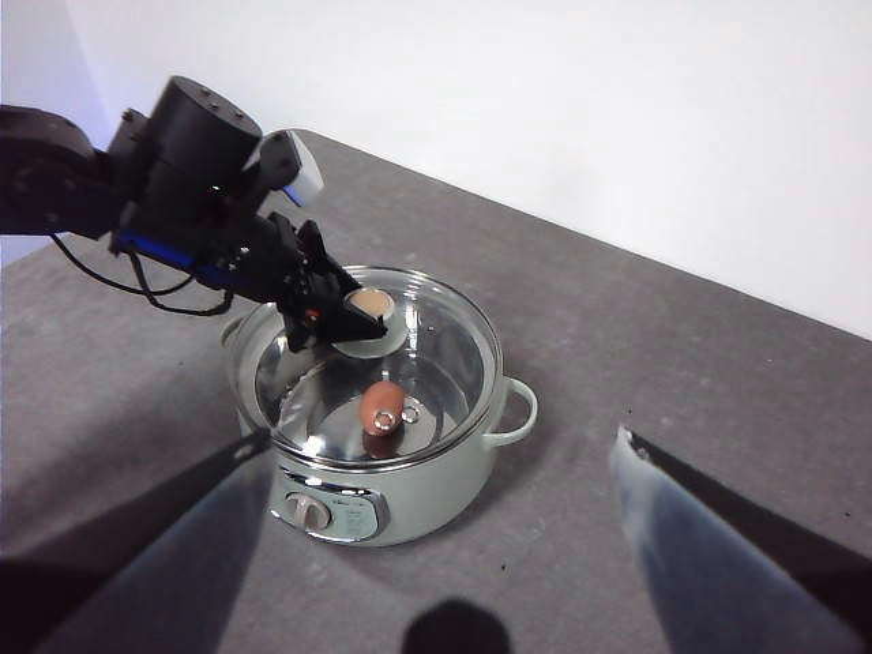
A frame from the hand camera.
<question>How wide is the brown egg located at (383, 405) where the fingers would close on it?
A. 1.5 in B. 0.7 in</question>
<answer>A</answer>
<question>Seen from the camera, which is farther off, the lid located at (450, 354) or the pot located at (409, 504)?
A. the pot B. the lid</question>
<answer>B</answer>
